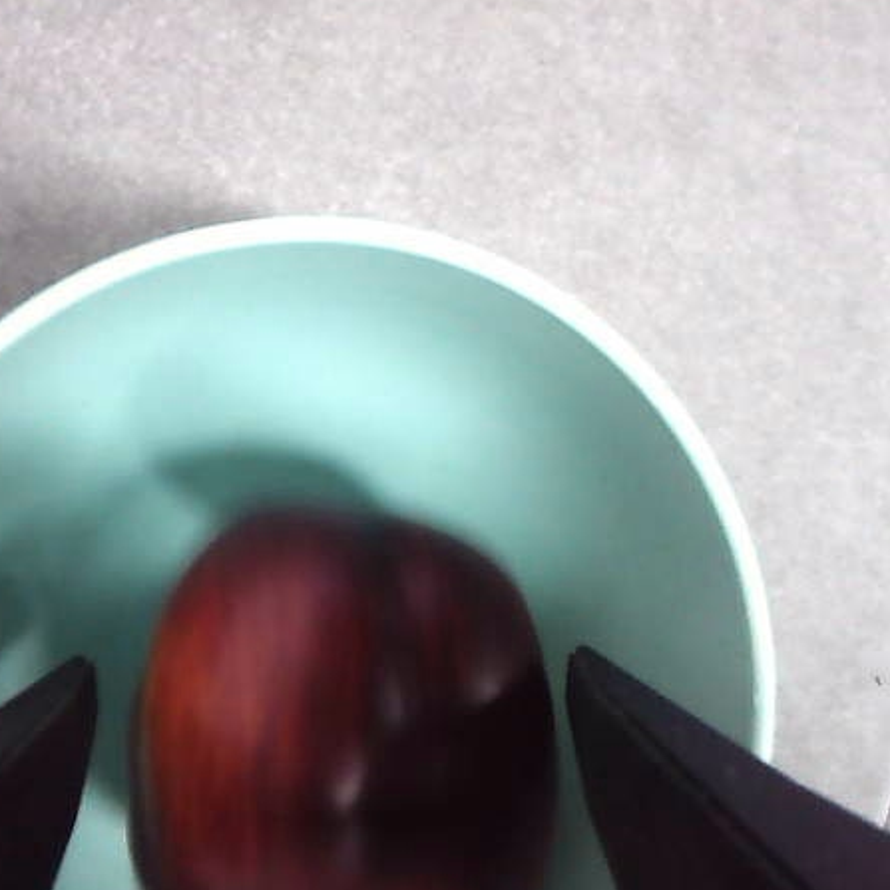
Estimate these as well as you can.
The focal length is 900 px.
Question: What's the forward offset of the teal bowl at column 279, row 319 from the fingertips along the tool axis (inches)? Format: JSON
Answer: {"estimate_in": 1.1}

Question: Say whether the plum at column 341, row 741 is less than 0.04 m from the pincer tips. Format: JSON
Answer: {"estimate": true}

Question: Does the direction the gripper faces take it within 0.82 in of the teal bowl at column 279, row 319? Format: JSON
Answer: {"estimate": false}

